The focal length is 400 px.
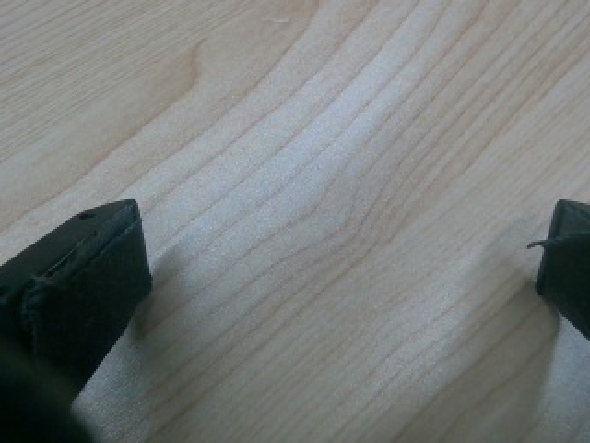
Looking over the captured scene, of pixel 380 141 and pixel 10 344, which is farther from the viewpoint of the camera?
pixel 380 141

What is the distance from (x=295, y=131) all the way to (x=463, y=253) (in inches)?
2.32

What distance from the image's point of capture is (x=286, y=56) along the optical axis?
0.426 feet

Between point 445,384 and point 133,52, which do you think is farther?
point 133,52

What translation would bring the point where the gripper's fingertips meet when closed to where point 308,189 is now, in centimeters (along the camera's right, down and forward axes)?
(-1.1, -1.1, 0.2)

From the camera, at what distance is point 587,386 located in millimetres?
93

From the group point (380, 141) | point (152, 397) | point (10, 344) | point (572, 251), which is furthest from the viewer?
point (380, 141)

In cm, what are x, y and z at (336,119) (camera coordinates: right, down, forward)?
(1.3, -3.1, 12.1)

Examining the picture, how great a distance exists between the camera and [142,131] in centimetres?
12.2

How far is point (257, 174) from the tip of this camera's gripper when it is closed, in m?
0.030

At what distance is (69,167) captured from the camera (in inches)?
4.66

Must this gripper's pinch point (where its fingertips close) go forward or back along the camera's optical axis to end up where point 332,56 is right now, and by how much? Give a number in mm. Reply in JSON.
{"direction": "forward", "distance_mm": 18}

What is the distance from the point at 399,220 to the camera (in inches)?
4.29

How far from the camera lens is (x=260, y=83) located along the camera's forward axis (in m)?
0.126

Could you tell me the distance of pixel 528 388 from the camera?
9.4cm

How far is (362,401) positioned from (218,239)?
5.5 cm

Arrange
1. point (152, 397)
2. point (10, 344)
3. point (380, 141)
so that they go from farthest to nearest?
point (380, 141) → point (152, 397) → point (10, 344)

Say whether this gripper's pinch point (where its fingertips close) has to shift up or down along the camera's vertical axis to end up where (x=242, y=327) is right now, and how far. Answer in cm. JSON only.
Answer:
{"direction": "down", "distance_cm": 2.5}

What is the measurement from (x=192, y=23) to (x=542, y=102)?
0.116m

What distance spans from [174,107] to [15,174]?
0.160 feet

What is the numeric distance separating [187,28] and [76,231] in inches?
3.56

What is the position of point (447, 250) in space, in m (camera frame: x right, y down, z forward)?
(0.041, 0.008, 0.106)

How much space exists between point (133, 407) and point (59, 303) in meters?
0.047

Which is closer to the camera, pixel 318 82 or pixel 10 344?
pixel 10 344

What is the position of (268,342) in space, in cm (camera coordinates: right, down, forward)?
(-0.7, 3.0, 10.0)

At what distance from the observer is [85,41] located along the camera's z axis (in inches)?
5.29

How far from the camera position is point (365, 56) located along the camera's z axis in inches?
5.07
